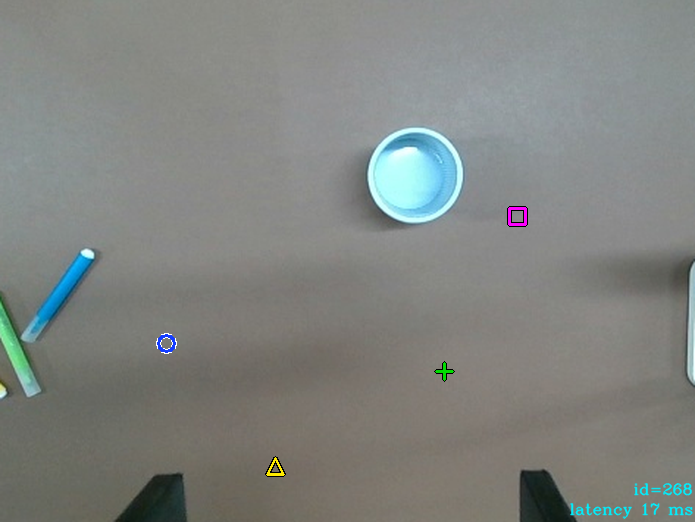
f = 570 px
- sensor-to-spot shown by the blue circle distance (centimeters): 68.6
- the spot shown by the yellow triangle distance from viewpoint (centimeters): 69.8
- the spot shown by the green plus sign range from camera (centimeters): 66.3
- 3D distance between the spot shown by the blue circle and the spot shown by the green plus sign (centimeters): 33.0
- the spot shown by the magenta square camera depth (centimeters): 63.1
